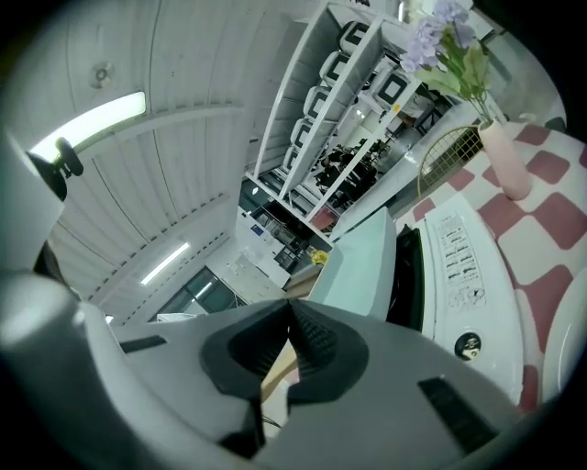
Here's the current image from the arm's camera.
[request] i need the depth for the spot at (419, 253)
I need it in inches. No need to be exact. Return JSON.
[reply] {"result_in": 7}
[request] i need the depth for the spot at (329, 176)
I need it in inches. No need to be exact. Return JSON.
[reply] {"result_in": 87}
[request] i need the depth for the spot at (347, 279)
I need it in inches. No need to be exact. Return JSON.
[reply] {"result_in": 10}
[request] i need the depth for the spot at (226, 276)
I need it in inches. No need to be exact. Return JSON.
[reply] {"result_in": 146}
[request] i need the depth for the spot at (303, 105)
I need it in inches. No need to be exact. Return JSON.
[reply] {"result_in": 47}
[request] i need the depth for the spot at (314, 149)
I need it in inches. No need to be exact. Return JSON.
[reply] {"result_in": 52}
